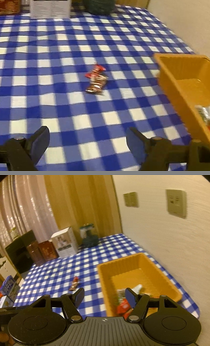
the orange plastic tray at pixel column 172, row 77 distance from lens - 36 centimeters
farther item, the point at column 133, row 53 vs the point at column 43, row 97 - the point at column 133, row 53
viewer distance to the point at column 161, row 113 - 37 centimeters
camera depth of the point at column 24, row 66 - 39 centimeters
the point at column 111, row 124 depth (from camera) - 33 centimeters
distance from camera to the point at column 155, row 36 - 63 centimeters
